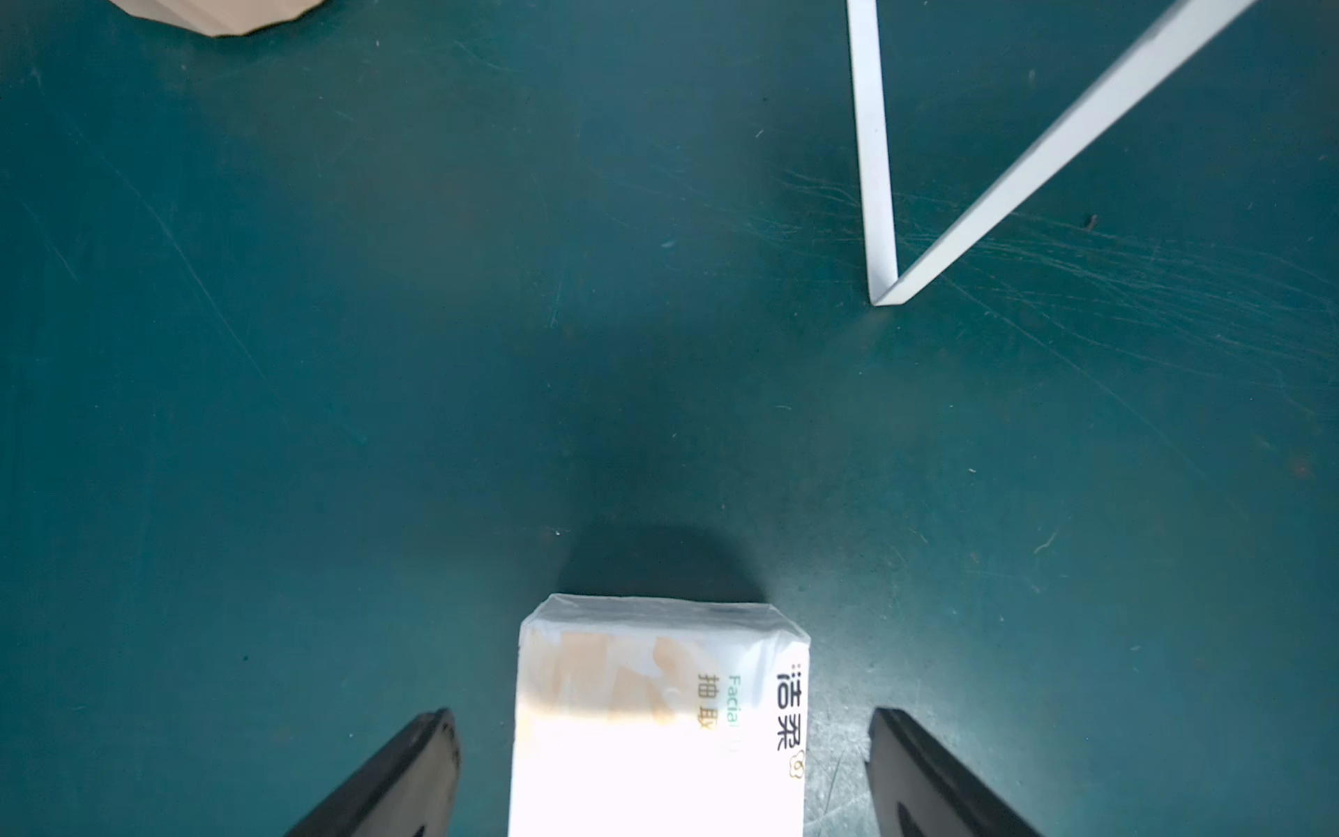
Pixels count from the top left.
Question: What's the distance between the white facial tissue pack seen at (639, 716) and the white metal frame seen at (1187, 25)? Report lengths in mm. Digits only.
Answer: 162

